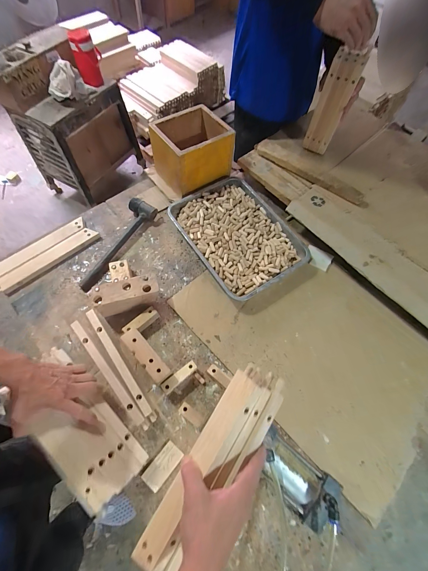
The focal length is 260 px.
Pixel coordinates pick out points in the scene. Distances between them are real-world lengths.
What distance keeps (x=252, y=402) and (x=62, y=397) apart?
352mm

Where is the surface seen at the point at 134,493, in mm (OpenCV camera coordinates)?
(-166, 435, 542)

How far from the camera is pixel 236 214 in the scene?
2.688 feet

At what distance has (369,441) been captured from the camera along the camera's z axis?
59.5 centimetres

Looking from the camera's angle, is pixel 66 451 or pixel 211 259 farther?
pixel 211 259

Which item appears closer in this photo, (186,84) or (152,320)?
(152,320)

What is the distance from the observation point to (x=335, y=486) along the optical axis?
489 mm

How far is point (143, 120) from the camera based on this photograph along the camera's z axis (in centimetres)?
177.2

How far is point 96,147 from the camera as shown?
137.1cm

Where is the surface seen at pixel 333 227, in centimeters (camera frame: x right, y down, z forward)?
(34.7, -16.9, 75.4)

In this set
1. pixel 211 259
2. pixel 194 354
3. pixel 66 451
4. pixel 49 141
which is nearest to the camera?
pixel 66 451

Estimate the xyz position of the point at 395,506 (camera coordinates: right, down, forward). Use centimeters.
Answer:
(73.8, 89.8, 105.6)

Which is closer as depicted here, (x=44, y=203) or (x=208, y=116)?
(x=208, y=116)

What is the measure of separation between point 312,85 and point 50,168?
4.505 feet

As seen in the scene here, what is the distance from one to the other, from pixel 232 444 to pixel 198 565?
0.410ft

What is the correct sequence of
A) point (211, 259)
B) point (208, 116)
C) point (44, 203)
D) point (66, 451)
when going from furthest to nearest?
1. point (44, 203)
2. point (208, 116)
3. point (211, 259)
4. point (66, 451)

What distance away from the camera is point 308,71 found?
87.1cm

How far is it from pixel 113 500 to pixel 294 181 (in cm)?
136.6

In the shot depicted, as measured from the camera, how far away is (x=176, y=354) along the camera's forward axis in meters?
0.666

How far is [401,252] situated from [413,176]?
327 millimetres

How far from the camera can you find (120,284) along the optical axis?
2.139 ft

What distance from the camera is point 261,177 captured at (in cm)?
86.0

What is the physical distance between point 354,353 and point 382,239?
1.092ft
